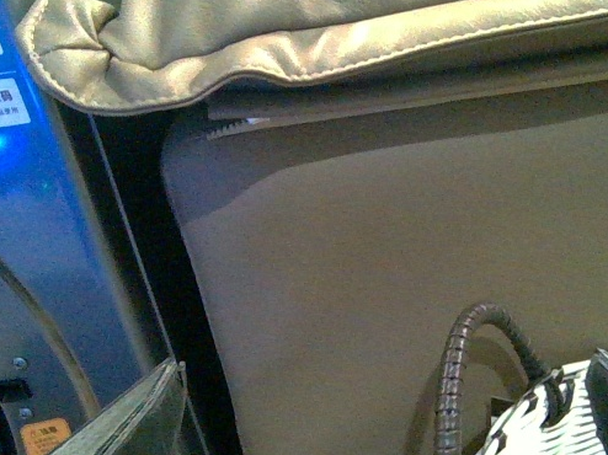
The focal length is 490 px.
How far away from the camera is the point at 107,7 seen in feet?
0.762

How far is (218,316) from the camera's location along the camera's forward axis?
11.79 inches

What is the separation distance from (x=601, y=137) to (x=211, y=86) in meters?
0.203

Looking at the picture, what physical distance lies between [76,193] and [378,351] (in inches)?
7.66

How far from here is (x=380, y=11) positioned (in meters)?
0.227

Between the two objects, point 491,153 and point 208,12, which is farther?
point 491,153

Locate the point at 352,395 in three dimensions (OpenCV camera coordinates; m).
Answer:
(0.033, 0.113, 0.321)

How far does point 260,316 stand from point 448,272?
0.117 m

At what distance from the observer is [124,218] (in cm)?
27.4

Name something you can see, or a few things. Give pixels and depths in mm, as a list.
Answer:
- brown-grey upholstered panel (432, 202): 271 mm
- beige leather cushion (371, 6): 226 mm

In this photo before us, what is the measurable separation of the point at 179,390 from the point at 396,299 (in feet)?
0.700

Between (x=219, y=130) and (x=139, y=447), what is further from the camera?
(x=219, y=130)

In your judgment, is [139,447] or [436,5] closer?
[139,447]

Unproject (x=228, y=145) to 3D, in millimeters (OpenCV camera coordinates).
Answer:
(-39, -43, 263)

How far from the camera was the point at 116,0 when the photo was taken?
9.33 inches

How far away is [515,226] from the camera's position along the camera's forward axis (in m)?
0.275

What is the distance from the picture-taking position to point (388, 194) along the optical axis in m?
0.269

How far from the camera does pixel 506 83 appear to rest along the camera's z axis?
0.796ft
